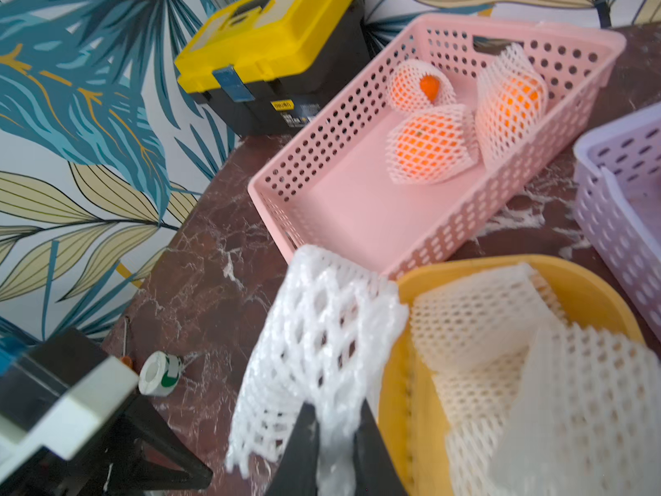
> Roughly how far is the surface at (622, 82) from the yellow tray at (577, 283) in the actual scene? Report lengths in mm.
I get 265 mm.
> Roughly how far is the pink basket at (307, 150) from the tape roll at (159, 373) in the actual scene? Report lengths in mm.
I get 368 mm.
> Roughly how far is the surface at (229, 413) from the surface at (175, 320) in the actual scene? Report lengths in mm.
I get 206 mm.
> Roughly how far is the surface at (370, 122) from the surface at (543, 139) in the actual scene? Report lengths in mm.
I get 246 mm.
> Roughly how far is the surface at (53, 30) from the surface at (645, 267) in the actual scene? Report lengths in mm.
I get 796 mm.
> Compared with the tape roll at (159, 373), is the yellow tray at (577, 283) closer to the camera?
Yep.
